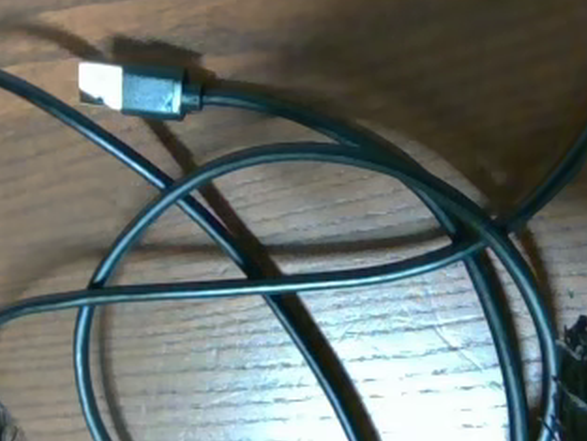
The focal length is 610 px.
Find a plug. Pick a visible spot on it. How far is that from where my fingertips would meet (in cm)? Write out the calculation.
Where the fingertips would meet: at (259, 414), depth ≈ 9.5 cm
Plug: at (143, 91), depth ≈ 16.5 cm
Ahead = object depth - fingertip depth = 16.5 - 9.5 = 7.0 cm
Right of the fingertips ≈ -3.1 cm
Down from the fingertips ≈ -6.2 cm
Total distance = √(ahead² + right² + down²) = √(7.0² + (-3.1)² + (-6.2)²) = 9.9 cm
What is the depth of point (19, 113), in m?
0.192
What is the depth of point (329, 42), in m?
0.158
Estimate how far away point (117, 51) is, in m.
0.178
